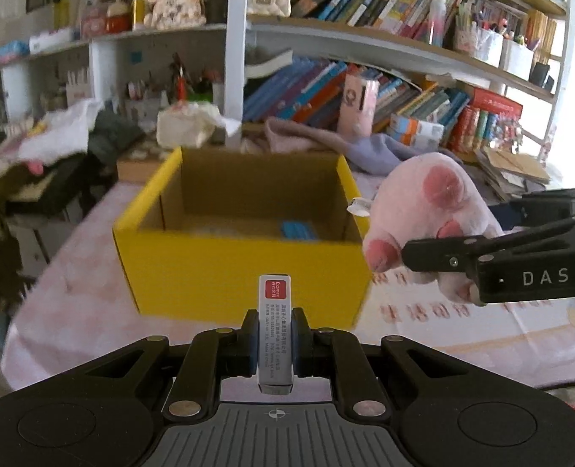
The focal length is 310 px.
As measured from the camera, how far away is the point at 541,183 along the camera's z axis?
0.589 metres

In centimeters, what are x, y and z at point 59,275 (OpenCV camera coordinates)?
(-30.7, 5.5, 34.1)

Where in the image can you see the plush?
[429,211]

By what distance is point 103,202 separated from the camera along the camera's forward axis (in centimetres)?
49.7

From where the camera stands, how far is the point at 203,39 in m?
0.819

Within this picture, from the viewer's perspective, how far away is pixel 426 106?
0.762 meters

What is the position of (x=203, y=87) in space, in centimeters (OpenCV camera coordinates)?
(-23.3, -41.4, 79.9)

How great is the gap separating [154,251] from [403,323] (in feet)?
0.920

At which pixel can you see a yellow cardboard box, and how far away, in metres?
(244,274), 0.274 metres

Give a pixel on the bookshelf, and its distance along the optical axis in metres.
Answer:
(404, 89), 0.740 metres

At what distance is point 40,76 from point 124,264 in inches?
43.42

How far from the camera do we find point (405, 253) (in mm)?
163

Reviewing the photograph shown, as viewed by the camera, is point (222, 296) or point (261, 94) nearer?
point (222, 296)

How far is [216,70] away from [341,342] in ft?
3.125

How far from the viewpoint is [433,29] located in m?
0.612

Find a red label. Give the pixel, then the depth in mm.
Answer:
(276, 289), 126 mm

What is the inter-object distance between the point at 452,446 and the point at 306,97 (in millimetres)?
815

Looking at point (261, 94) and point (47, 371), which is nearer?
point (47, 371)

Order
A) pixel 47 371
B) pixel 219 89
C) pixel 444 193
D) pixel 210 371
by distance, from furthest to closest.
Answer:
1. pixel 219 89
2. pixel 47 371
3. pixel 444 193
4. pixel 210 371

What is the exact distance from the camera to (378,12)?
0.627 metres

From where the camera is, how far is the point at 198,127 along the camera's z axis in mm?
554
